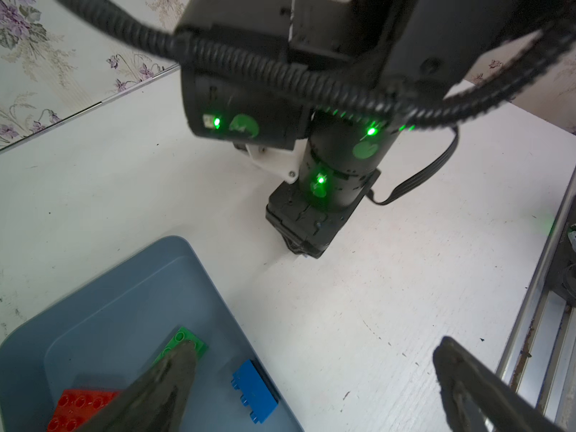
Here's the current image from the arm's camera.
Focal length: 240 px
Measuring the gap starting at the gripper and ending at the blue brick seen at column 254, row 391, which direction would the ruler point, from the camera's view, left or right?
Left.

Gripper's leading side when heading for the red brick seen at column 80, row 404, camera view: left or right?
Left.

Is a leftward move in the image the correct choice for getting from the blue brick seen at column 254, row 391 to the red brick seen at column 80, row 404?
Yes.

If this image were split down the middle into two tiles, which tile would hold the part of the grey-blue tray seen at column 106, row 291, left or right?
Left.

